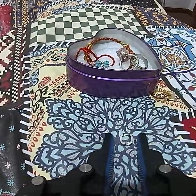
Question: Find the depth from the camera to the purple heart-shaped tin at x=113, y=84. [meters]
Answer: I'd estimate 0.148 m.

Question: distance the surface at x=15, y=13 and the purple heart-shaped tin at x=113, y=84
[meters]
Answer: The distance is about 0.509 m.

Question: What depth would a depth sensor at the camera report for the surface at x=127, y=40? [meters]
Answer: 0.193 m or so.

